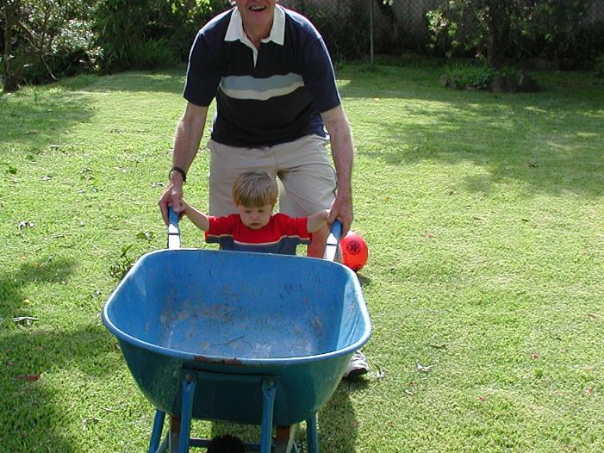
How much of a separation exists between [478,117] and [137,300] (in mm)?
8088

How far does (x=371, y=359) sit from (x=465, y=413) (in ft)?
1.97

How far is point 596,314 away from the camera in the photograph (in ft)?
16.6

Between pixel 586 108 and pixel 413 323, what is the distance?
736cm

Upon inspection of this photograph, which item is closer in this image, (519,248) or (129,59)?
(519,248)

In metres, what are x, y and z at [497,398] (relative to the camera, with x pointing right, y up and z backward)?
(0.79, -0.70, -4.12)

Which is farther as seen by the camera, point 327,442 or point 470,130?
point 470,130

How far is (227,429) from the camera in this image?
12.3 feet

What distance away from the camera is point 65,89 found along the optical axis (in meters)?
11.9

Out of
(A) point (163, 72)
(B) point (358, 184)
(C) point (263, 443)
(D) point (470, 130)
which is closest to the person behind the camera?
(C) point (263, 443)

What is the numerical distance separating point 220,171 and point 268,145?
0.77ft

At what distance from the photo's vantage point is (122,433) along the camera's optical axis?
144 inches

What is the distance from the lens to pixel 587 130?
10003 mm

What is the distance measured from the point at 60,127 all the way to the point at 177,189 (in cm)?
596

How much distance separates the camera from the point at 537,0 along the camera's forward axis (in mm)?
12823

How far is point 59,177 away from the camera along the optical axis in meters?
7.37

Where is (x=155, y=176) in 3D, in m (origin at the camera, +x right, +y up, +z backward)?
(-1.11, 0.38, -7.47)

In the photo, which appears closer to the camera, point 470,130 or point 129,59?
point 470,130

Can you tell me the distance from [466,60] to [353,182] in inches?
293

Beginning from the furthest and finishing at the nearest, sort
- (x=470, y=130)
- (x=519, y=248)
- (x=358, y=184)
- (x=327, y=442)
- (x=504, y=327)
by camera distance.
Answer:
(x=470, y=130)
(x=358, y=184)
(x=519, y=248)
(x=504, y=327)
(x=327, y=442)

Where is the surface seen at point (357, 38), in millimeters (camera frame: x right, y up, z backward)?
(812, 2798, -14836)

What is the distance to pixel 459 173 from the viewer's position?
26.2ft

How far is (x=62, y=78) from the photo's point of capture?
506 inches
